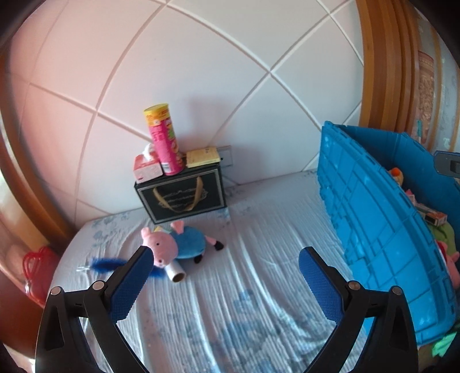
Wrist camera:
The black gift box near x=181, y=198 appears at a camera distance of 22.3 in.
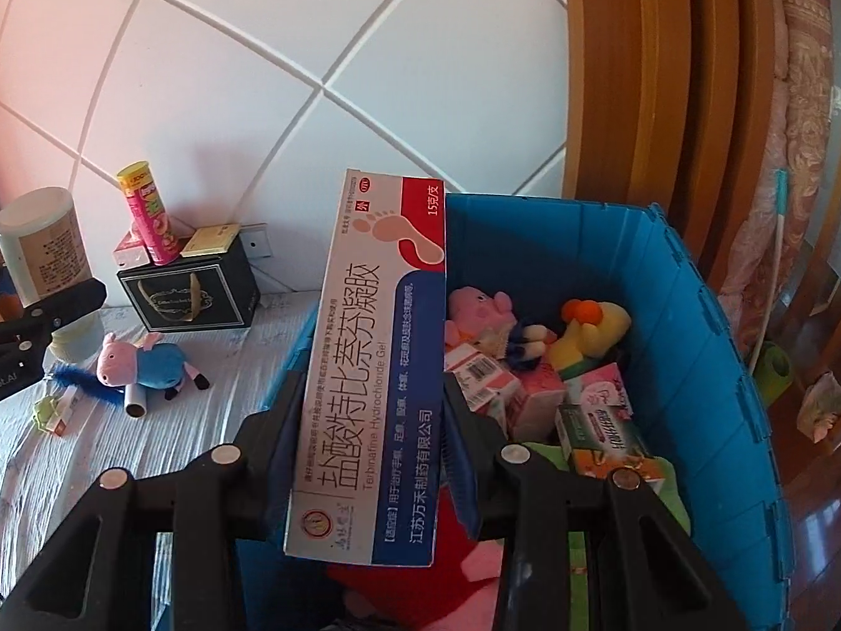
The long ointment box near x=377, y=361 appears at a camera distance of 4.2 in.
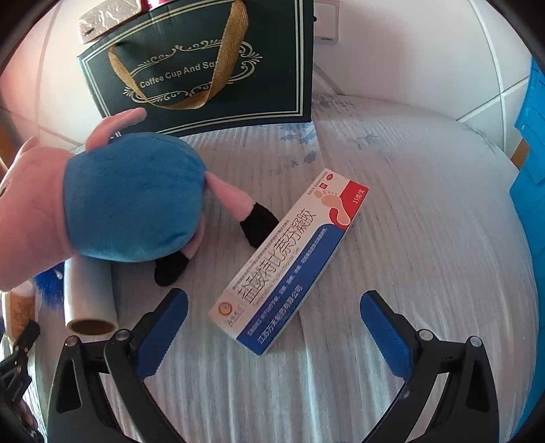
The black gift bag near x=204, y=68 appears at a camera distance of 6.4 in.
